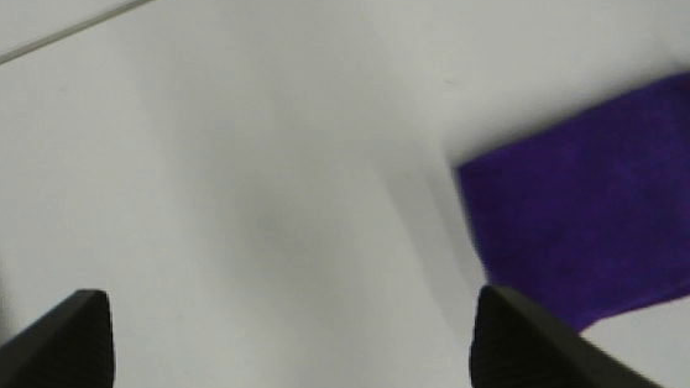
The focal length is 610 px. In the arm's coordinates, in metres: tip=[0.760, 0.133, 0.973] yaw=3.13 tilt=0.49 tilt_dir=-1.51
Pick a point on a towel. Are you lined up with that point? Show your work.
Towel: at (585, 229)
Spot straight below the gripper: (297, 275)
Error right in the image ≈ 0.169 m
Error up in the image ≈ 0.031 m
Image right, in the arm's axes = (cos(yaw), sin(yaw)) = (cos(3.13), sin(3.13)) = (-1.000, 0.012)
Image up, in the arm's axes = (-sin(yaw), cos(yaw)) = (-0.012, -1.000)
Move = error right × image right + error up × image up = 0.169 × (-1.000, 0.012) + 0.031 × (-0.012, -1.000) = (-0.169, -0.029) m
Goal = tip + move = (0.760, 0.133) + (-0.169, -0.029) = (0.591, 0.104) m
Length of the move = √((-0.169)² + (-0.029)²) = 0.171 m
Lined up (within 0.02 m)? 0.171 ≥ 0.02, so no
